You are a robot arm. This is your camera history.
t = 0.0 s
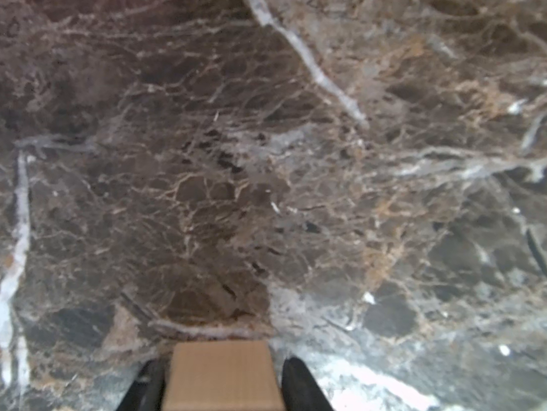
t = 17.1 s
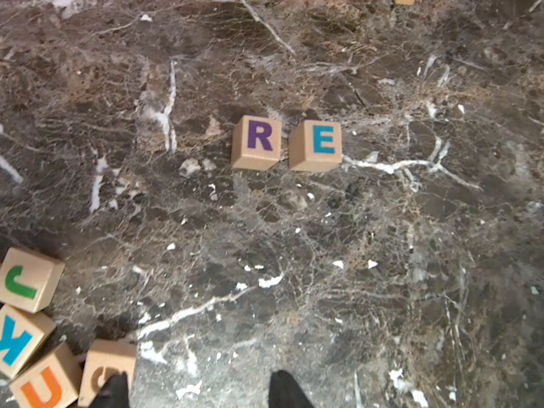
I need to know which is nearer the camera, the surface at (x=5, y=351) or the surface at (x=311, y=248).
The surface at (x=5, y=351).
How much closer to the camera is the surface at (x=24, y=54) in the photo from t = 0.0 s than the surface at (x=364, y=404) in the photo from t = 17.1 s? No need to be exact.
179 millimetres.
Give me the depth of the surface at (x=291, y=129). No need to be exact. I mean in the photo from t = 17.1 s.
281 millimetres.
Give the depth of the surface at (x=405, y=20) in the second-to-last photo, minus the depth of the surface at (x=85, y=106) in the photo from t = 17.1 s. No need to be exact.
-116 millimetres.
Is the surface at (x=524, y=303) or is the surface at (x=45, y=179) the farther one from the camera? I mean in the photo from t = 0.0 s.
The surface at (x=524, y=303).
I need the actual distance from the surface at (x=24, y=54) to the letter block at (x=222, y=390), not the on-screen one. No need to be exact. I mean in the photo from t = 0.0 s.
106 millimetres.
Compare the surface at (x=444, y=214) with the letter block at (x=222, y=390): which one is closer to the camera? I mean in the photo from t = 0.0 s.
The letter block at (x=222, y=390).
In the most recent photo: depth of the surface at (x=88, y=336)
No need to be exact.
202 millimetres.
